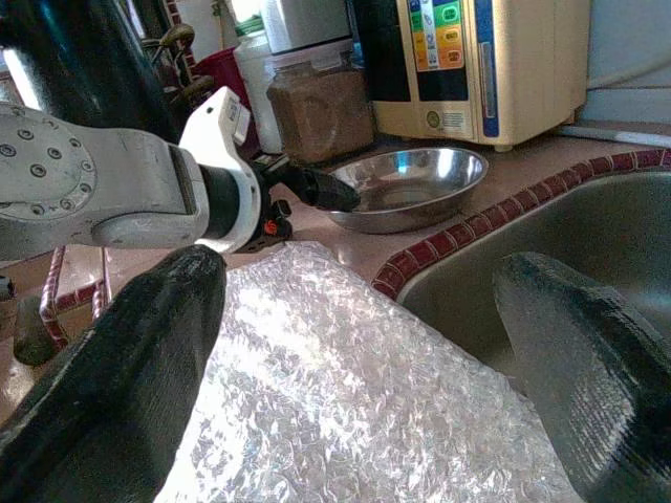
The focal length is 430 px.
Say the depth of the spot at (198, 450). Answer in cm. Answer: Close to 15.6 cm.
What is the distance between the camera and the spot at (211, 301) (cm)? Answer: I'd estimate 8.9 cm.
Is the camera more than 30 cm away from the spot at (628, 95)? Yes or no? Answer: yes
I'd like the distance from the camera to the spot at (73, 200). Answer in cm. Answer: Depth: 18.8 cm.
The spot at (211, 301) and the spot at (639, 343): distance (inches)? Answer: They're about 3.0 in apart.
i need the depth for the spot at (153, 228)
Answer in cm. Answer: The camera is 22.5 cm from the spot at (153, 228).
